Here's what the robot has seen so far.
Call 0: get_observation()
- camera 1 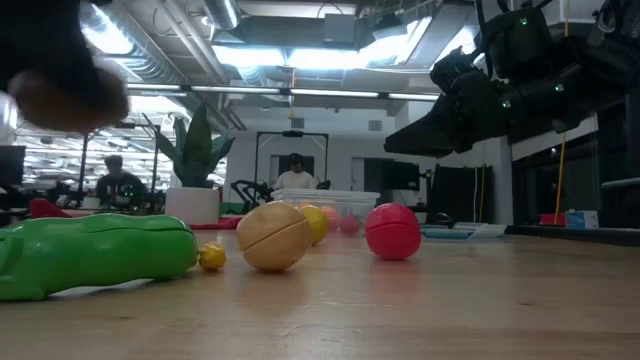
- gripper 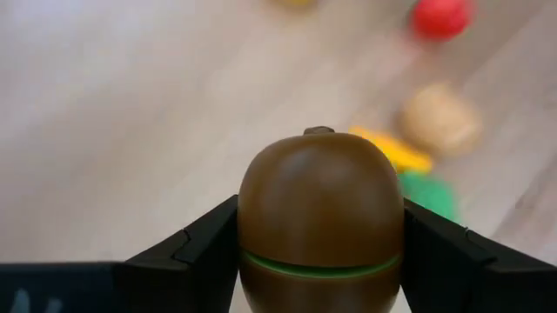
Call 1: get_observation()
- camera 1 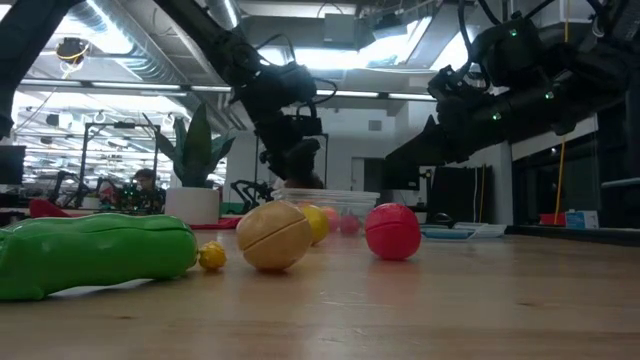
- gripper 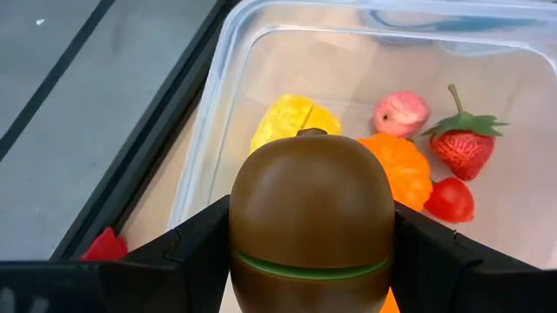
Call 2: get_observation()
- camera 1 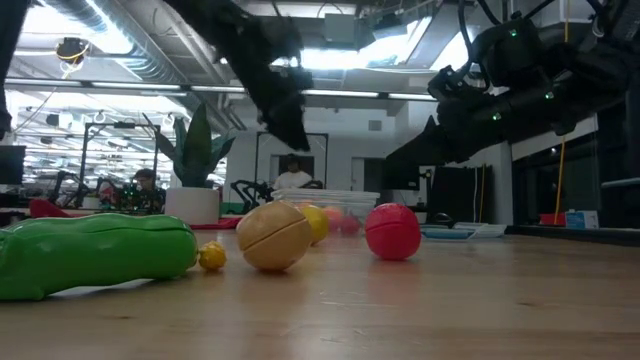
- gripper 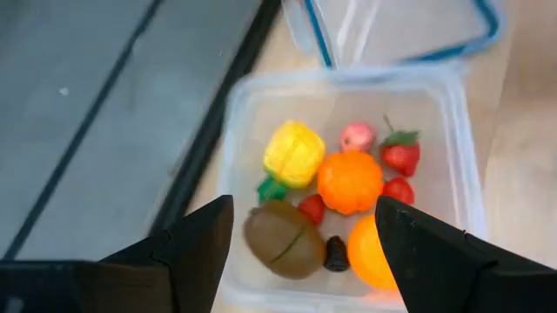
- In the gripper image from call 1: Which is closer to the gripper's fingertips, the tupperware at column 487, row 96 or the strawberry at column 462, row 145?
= strawberry
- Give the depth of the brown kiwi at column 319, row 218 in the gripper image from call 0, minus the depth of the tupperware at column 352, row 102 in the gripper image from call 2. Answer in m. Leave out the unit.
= -0.205
